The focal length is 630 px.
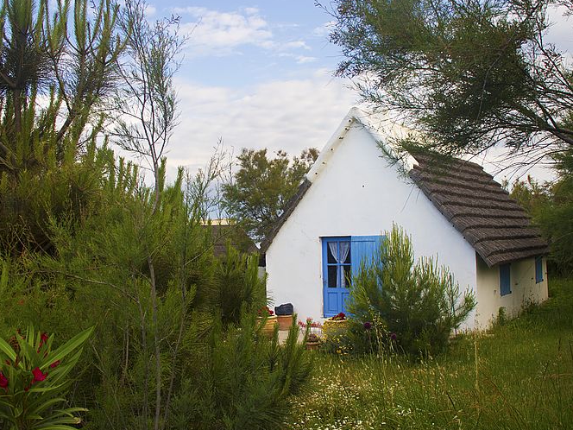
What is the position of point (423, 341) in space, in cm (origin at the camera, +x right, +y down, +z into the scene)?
(214, 198, 976)

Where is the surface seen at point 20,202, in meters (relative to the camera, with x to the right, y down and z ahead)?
(-2.53, -0.12, 6.01)

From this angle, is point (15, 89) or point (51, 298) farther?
point (15, 89)

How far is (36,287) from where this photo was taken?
179 inches

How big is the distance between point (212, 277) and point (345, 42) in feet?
11.1

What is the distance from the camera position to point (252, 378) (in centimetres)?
452

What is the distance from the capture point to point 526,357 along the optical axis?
8.91 m

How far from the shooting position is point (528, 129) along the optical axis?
6240mm

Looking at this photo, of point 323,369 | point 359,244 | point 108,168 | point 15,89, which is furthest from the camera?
point 359,244

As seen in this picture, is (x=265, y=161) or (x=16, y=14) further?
(x=265, y=161)

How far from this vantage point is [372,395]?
644 centimetres

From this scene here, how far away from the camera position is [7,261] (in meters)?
5.24

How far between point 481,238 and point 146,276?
9925 millimetres

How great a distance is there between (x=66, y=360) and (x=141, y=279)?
754 millimetres

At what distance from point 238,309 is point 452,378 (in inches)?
116

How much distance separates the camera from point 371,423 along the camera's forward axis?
572cm

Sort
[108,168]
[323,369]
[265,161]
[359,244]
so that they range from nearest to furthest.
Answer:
[108,168] → [323,369] → [359,244] → [265,161]

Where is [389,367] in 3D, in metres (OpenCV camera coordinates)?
(1.37, 2.03, 8.30)

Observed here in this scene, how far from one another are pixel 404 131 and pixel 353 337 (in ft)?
13.1

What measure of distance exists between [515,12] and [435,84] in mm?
1003

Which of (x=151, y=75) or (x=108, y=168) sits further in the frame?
(x=108, y=168)

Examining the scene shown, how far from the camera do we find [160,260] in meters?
4.81

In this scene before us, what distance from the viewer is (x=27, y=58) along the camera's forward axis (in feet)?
36.8
